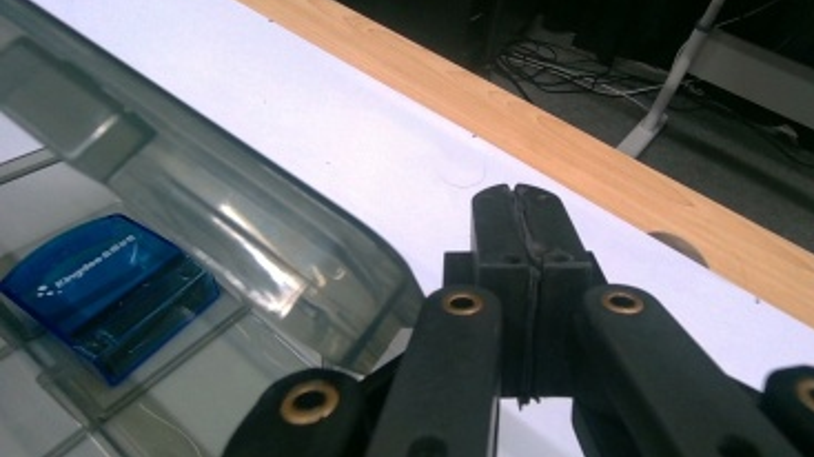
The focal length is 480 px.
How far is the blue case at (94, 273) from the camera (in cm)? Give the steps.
Actual span ≈ 6.2 cm
Opposite edges: (53, 238), (170, 337)
Span in the image = √((170 − 53)² + (337 − 238)²) = 153 px
Depth = focal length × actual span ÷ span in the image = 480 × 6.2 ÷ 153 = 19.5 cm
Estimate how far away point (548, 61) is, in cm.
186.2
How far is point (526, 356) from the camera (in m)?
0.081
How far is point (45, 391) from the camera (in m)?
0.172
